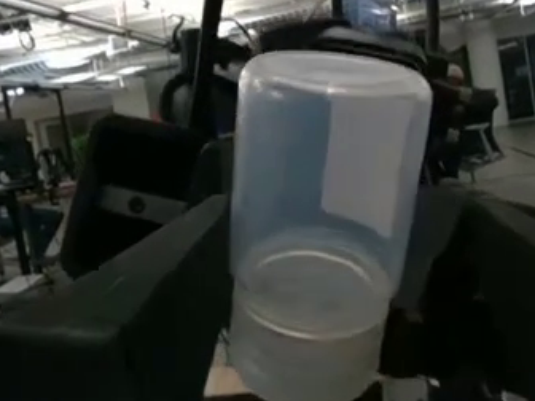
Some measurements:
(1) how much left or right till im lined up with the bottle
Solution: Left 0.6 cm
